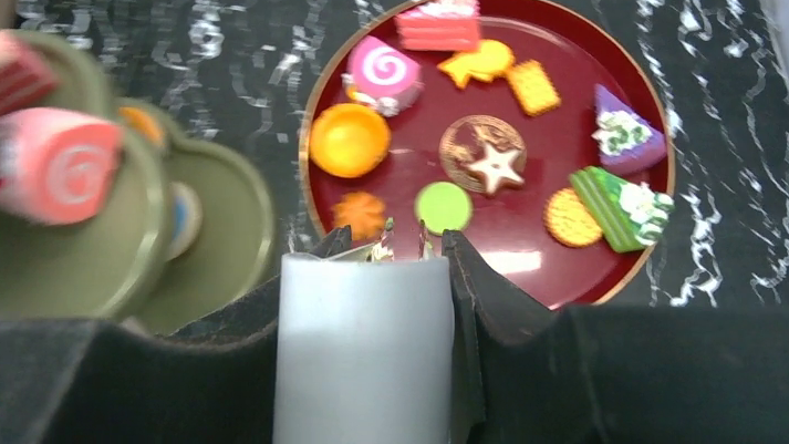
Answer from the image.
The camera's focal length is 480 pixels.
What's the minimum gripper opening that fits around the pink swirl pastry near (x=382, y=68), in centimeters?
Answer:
around 7 centimeters
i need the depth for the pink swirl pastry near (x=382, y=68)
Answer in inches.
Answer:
around 16 inches
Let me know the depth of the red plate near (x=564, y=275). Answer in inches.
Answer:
around 15 inches
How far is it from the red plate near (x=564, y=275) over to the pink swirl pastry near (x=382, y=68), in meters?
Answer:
around 0.23 meters
